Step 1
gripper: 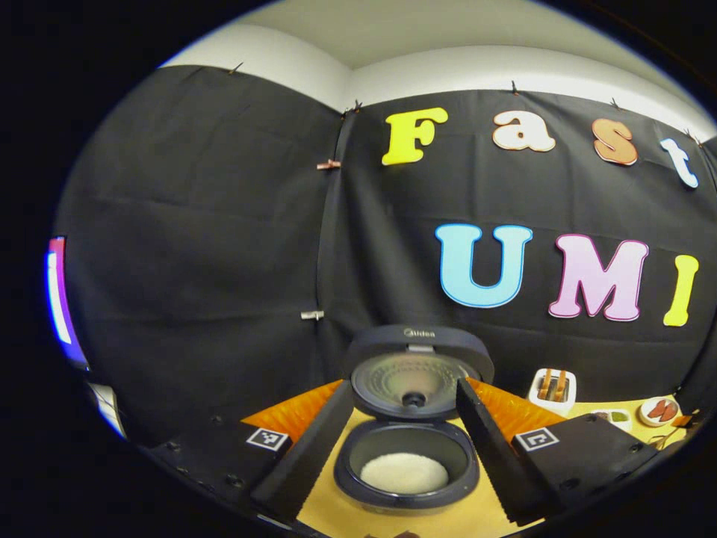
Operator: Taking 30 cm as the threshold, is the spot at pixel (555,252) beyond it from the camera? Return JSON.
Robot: {"answer": true}
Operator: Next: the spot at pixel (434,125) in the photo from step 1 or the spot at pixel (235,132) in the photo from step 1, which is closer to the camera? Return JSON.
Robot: {"answer": "spot at pixel (235,132) in the photo from step 1"}
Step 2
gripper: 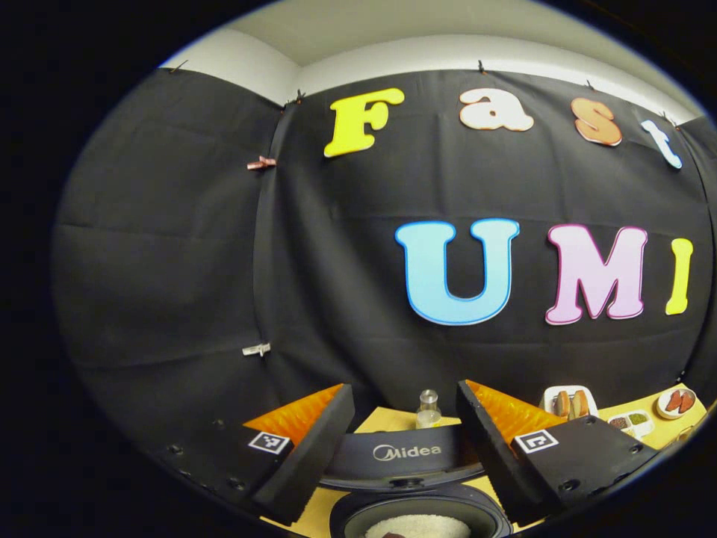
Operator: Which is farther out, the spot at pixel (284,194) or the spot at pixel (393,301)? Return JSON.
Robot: {"answer": "spot at pixel (284,194)"}
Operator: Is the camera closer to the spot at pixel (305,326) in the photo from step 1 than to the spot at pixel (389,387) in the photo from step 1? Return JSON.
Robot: {"answer": false}
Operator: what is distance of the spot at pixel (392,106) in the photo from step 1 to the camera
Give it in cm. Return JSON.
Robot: {"answer_cm": 95.2}
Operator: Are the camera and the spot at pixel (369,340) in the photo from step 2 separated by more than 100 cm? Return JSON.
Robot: {"answer": false}
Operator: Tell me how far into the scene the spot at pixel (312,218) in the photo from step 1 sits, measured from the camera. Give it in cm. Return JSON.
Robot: {"answer_cm": 97.0}
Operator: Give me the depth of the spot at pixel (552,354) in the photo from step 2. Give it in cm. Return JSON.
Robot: {"answer_cm": 41.8}
